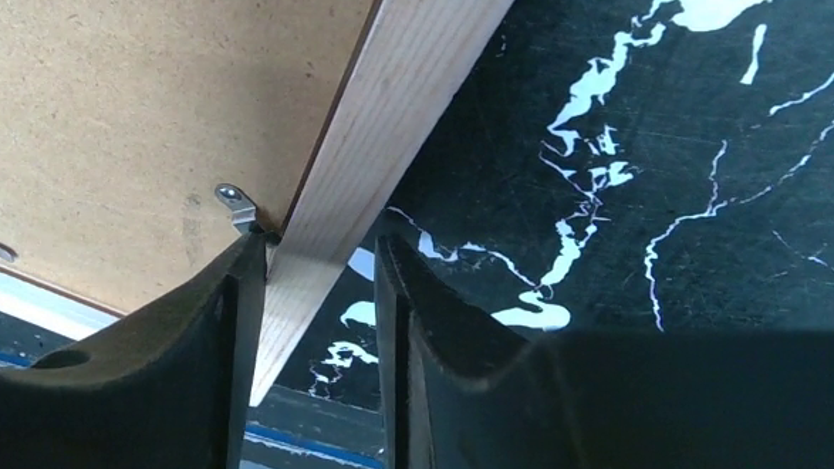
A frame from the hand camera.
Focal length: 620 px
Along the gripper's pointing direction, the board seen at (57, 10) lies ahead of the fingertips by 1.8 cm.
The arm's lateral step to align the jaws with the board seen at (57, 10) is 4.8 cm left.
